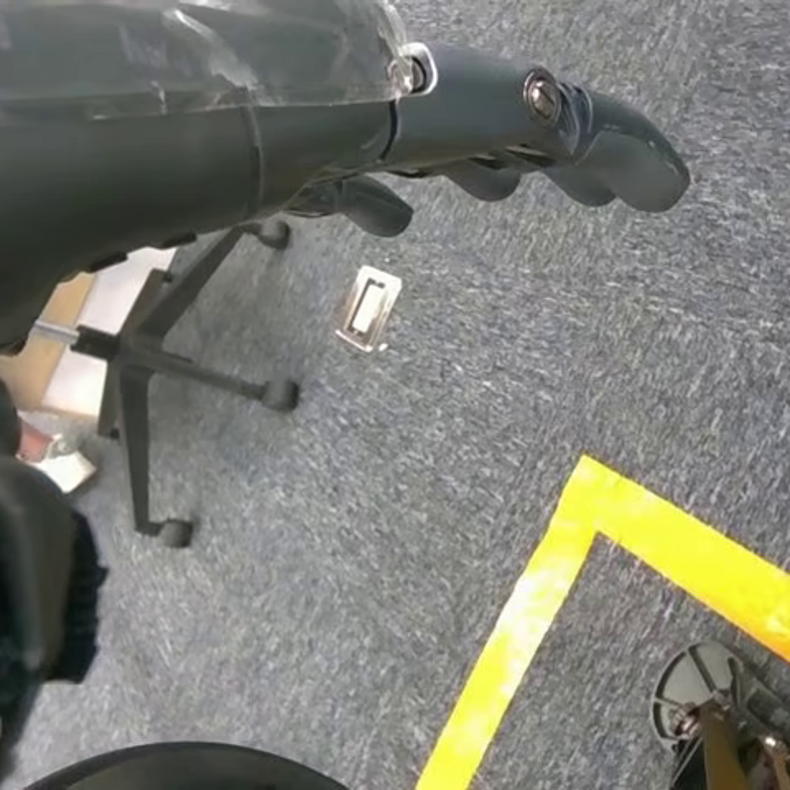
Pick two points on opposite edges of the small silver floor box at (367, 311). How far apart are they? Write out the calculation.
Actual size ≈ 9.8 cm
Edge pixels: (355, 346), (382, 271)
Apparent size = √((382 − 355)² + (346 − 271)²) = 80 px
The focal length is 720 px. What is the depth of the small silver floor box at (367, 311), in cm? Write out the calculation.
Distance from the camera = focal length × actual size ÷ apparent size = 720 × 9.8 ÷ 80 = 88.2 cm
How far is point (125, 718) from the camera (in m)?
1.102
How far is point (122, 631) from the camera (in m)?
1.161
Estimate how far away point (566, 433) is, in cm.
65.5
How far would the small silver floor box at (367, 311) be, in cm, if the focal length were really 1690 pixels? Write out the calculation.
Distance from the camera = focal length × actual size ÷ apparent size = 1690 × 9.8 ÷ 80 = 207.0 cm
